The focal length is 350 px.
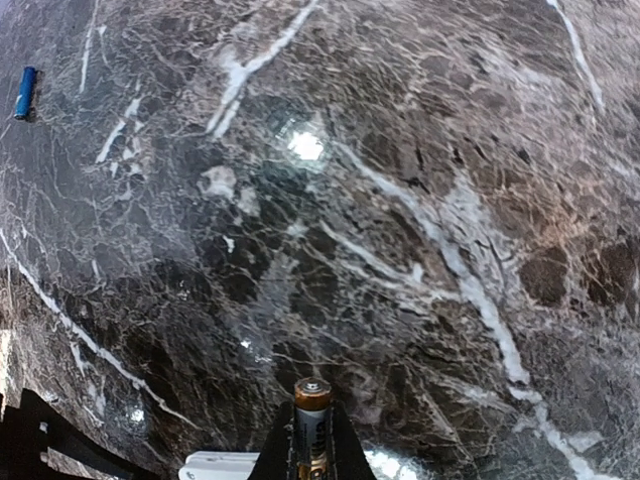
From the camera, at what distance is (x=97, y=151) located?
144mm

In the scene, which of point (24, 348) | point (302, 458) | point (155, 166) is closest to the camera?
point (302, 458)

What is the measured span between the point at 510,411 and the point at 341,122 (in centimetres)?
10.6

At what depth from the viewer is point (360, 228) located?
0.338 ft

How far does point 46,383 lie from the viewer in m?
0.163

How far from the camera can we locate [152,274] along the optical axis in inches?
5.07

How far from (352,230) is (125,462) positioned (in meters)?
0.157

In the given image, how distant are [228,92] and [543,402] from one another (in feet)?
0.500

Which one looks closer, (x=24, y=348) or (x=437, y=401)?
(x=437, y=401)

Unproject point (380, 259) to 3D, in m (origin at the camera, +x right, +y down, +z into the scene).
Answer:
(0.018, 0.006, 0.101)

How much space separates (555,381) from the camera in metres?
0.082

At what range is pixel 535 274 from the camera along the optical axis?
0.086 m

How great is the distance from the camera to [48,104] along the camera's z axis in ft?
0.548

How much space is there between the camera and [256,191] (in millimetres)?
114

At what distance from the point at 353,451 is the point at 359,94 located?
0.329ft

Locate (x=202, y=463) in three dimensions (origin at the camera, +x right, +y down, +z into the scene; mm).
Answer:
(-46, 88, 111)

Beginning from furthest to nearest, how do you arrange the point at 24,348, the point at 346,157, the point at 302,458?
the point at 24,348 → the point at 346,157 → the point at 302,458

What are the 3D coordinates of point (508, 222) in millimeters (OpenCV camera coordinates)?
(54, -5, 89)

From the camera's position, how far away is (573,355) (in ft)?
0.266

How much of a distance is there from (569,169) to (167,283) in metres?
0.146

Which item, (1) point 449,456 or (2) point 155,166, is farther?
(2) point 155,166

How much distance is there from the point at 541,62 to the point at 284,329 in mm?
122
